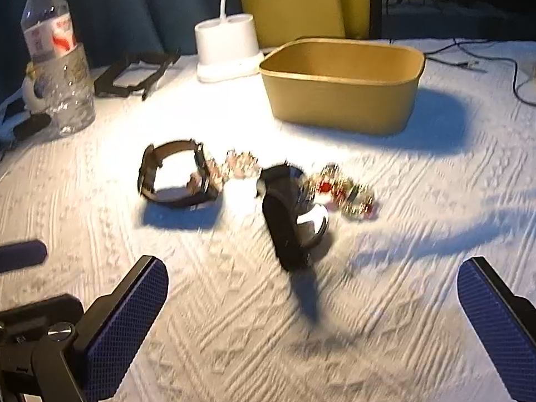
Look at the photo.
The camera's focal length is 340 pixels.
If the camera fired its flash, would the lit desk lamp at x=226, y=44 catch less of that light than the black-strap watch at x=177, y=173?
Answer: yes
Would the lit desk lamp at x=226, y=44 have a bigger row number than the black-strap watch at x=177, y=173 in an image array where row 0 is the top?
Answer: no
